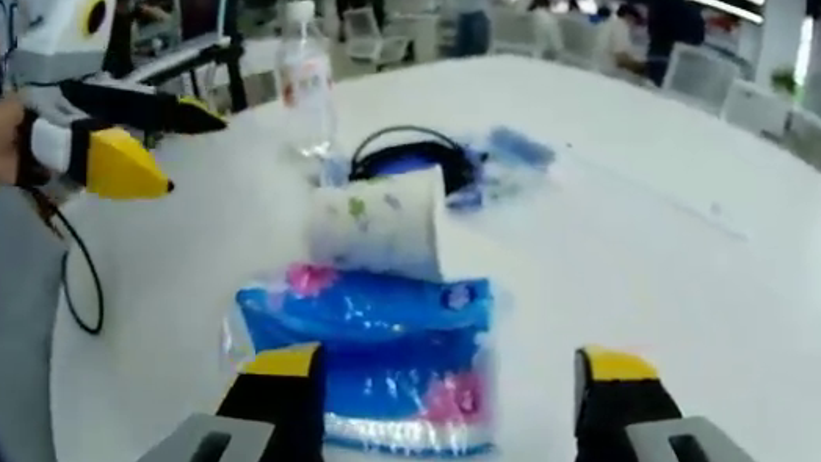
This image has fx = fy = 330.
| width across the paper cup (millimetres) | 54 |
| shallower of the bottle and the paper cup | paper cup |
